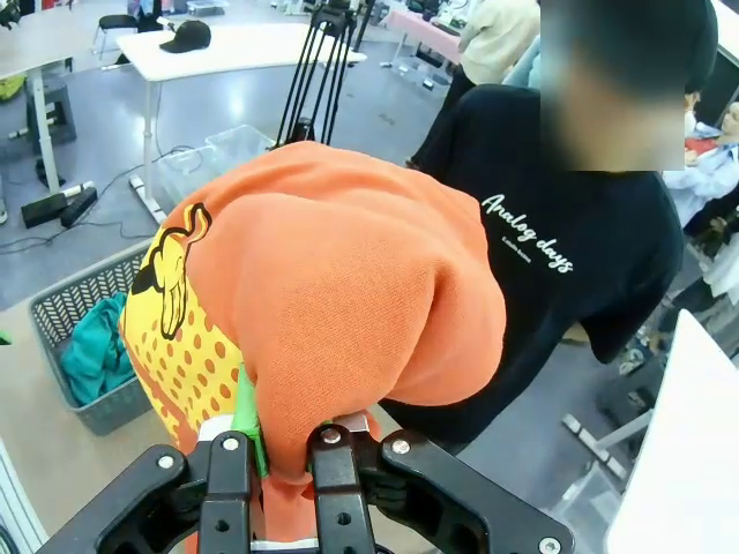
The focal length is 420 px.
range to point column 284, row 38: 189.3 cm
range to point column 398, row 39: 507.2 cm
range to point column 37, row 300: 51.8 cm
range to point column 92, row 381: 54.4 cm
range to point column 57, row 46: 131.6 cm
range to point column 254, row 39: 177.5 cm
